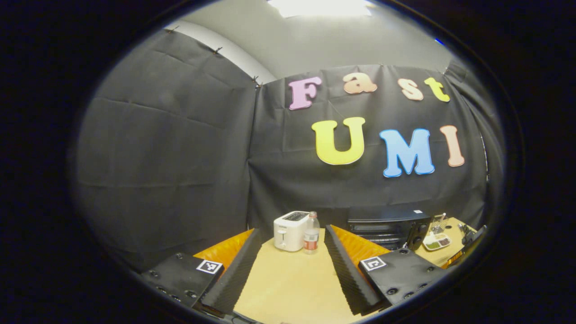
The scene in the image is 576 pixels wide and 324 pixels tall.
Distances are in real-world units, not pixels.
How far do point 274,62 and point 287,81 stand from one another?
1580 millimetres

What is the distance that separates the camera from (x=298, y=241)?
0.552 m

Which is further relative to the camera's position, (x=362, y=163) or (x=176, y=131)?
(x=362, y=163)

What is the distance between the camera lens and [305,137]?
3.164 feet

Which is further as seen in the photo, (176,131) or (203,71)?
(203,71)

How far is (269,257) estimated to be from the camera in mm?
508

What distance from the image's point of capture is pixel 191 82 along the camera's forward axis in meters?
0.630

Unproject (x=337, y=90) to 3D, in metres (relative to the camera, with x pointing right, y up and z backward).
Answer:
(0.393, 0.666, -0.957)

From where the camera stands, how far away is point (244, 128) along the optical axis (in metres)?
1.056

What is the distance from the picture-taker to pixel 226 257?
8.0cm

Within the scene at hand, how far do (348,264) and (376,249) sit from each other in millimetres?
32

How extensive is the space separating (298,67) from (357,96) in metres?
2.015

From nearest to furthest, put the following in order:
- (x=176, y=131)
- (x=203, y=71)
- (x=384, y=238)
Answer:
(x=384, y=238) < (x=176, y=131) < (x=203, y=71)

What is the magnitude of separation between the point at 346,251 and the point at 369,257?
0.066ft

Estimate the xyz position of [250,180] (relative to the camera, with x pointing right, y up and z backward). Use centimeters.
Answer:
(-27.3, -13.4, -102.2)

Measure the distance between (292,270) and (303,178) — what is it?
0.622 meters

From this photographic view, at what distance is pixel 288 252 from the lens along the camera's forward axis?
54.7 cm

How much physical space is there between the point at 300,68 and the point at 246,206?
2751 millimetres

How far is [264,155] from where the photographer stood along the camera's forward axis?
1.024 m

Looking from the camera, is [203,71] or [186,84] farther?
[203,71]

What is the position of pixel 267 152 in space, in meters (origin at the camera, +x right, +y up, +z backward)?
(-0.146, 0.096, -1.026)

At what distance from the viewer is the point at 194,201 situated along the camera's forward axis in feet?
2.048

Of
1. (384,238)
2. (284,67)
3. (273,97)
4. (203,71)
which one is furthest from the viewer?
(284,67)
